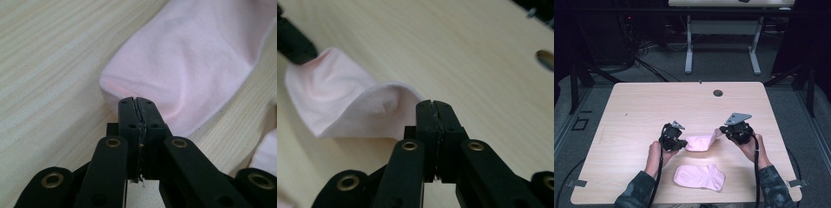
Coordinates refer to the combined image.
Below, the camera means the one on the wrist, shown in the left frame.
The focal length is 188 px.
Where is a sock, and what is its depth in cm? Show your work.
Location: (195, 55)
Endpoints: (158, 13), (235, 90)
Span in pixels = √((235 − 158)² + (90 − 13)²) = 109 px
Physical span ≈ 9.6 cm
Depth = focal length × physical span / span in pixels = 188 × 9.6 / 109 = 16.6 cm
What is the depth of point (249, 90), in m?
0.16
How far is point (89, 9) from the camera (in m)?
0.17
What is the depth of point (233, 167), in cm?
13.7
